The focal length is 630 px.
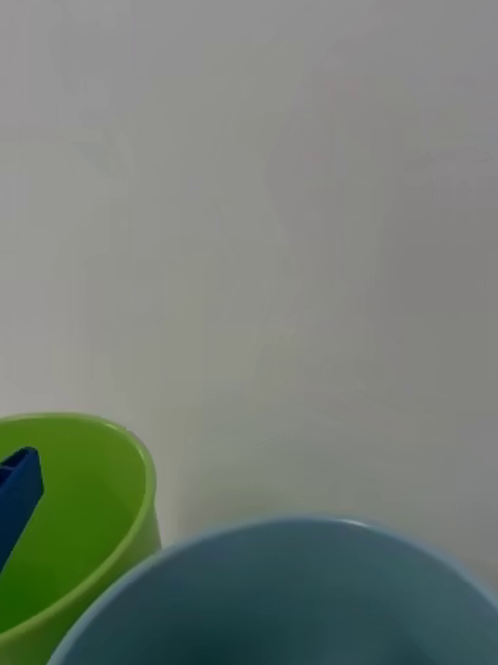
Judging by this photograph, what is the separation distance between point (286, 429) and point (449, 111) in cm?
21.0

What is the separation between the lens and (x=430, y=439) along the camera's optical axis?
1.060 feet

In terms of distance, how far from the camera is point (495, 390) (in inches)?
11.41

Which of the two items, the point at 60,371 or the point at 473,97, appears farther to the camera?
the point at 60,371

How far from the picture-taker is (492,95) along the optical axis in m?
0.239

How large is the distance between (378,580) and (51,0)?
36.1 cm

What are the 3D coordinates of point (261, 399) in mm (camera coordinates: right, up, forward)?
(8, -41, 388)

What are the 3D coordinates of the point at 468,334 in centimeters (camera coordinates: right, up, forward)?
(10.2, -0.1, 28.7)

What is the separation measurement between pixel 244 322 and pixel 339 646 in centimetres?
17.4

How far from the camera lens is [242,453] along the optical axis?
0.420 metres

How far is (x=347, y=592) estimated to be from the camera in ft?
0.884

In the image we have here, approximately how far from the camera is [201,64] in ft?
1.033

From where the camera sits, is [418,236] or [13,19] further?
[13,19]

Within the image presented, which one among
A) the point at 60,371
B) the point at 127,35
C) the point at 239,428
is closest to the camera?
the point at 127,35

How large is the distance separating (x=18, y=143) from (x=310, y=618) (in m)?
0.358

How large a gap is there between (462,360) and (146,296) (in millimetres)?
212

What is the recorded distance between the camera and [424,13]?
24.1 centimetres

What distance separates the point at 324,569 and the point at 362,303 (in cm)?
12.6

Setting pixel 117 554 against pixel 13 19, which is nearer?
pixel 117 554

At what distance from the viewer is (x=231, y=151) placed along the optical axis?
325 millimetres

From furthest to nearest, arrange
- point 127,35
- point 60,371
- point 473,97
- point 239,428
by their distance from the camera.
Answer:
1. point 60,371
2. point 239,428
3. point 127,35
4. point 473,97

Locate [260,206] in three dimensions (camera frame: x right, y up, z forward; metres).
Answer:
(0.006, 0.067, 0.329)

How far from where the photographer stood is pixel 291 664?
289 mm
